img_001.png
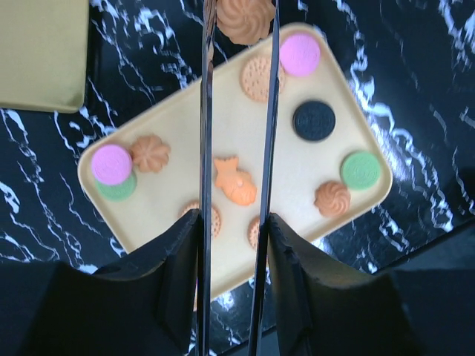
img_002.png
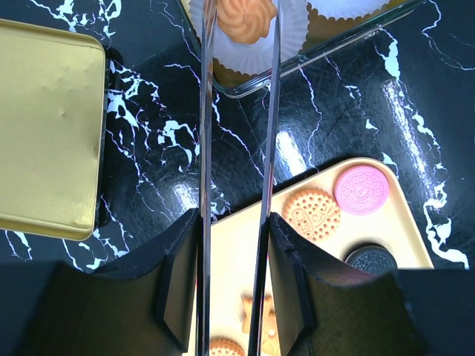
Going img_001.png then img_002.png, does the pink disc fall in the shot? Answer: yes
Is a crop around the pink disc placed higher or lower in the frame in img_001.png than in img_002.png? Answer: higher
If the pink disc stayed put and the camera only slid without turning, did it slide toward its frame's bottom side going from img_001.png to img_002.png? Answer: no
